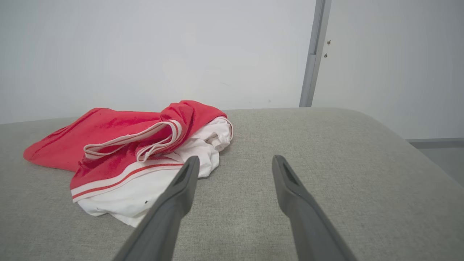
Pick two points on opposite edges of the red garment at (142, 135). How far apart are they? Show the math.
True size ≈ 26.9 cm
Edge pixels: (48, 166), (220, 110)
Apparent size = √((220 - 48)² + (166 - 110)²) = 181 px
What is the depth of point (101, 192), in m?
0.190
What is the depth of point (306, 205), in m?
0.072
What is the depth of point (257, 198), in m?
0.203
